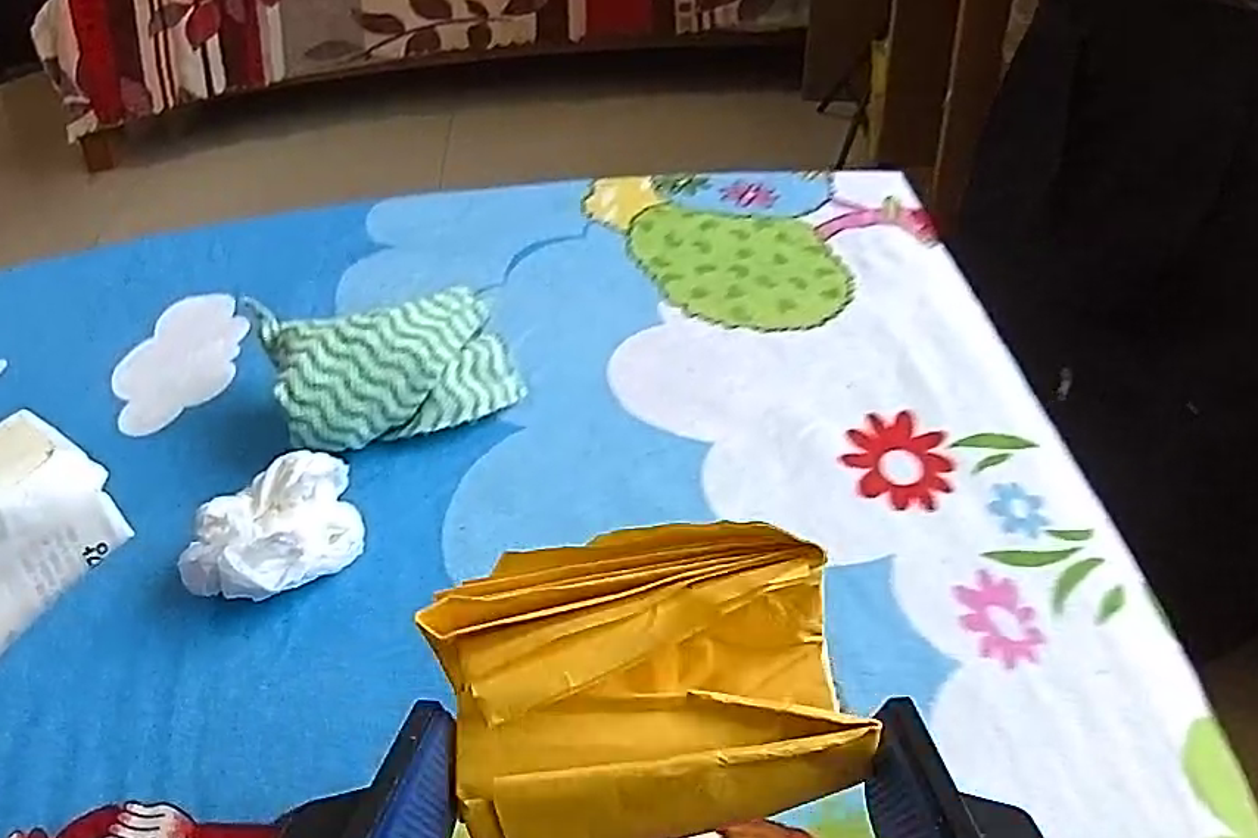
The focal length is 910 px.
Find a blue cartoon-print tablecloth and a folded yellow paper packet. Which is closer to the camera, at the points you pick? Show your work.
Blue cartoon-print tablecloth: pixel (99, 753), depth ~ 19.7 cm
Folded yellow paper packet: pixel (644, 679), depth ~ 11.3 cm
Depths: 11.3 < 19.7
Answer: folded yellow paper packet
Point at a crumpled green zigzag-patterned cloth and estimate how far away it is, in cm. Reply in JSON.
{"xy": [394, 370], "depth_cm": 26.2}
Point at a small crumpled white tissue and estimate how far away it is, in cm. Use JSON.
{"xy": [276, 547], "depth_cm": 21.8}
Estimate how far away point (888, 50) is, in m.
1.503
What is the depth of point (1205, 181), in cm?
61.6
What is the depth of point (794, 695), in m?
0.113
